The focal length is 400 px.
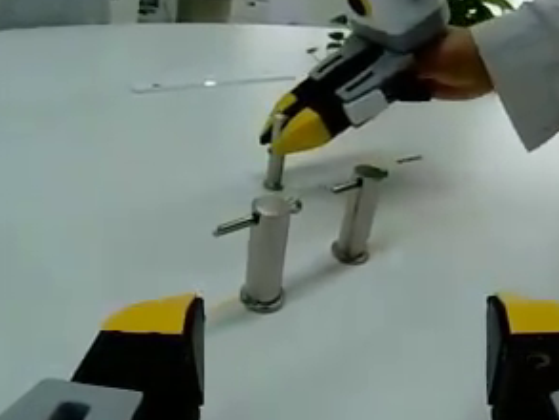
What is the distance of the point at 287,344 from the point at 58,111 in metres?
0.376

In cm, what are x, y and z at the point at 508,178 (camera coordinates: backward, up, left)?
(-41.2, 2.7, -26.4)

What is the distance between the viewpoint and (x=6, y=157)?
306 mm

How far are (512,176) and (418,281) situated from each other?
25.9 cm

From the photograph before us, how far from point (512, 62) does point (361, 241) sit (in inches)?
7.25

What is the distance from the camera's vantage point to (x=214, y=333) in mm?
203

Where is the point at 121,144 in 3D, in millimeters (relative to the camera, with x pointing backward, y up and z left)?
(-367, 57, 155)

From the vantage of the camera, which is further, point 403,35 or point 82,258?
point 403,35

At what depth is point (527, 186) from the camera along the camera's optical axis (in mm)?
397

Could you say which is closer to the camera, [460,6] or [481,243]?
[481,243]

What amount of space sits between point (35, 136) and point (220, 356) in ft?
0.989

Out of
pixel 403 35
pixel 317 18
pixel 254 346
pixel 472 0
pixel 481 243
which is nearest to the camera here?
pixel 254 346

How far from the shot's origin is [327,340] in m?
0.206

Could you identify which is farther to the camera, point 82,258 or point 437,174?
point 437,174

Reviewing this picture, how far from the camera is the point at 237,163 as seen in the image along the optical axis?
37.0cm

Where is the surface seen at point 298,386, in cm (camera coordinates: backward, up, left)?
(-17.9, -8.5, -0.6)

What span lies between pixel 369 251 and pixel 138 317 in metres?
0.208

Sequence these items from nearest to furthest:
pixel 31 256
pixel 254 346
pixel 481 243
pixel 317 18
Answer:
pixel 254 346, pixel 31 256, pixel 481 243, pixel 317 18

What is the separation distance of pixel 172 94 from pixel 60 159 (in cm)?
23.1

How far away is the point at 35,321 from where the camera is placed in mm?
181

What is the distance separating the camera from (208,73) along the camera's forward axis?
0.626 m

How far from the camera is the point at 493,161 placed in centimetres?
45.4

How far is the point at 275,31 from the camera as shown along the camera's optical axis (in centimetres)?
116.0
